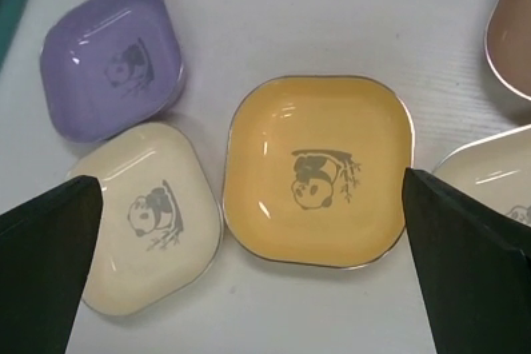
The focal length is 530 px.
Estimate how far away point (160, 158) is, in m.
0.475
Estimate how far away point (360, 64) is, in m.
0.439
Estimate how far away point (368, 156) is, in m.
0.414
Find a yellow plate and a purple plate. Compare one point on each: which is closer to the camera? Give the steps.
Yellow plate: pixel (318, 144), depth ~ 42.9 cm
Purple plate: pixel (111, 55), depth ~ 52.2 cm
Compare the depths: 42.9 < 52.2
Closer to the camera: yellow plate
